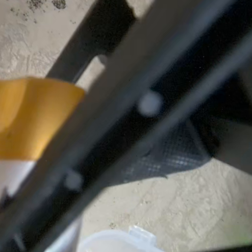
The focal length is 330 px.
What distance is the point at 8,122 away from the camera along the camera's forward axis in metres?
0.068

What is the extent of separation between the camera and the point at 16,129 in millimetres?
68

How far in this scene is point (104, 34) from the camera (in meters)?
0.121

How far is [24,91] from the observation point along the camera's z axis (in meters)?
0.071

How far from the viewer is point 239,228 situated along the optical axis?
0.426 meters
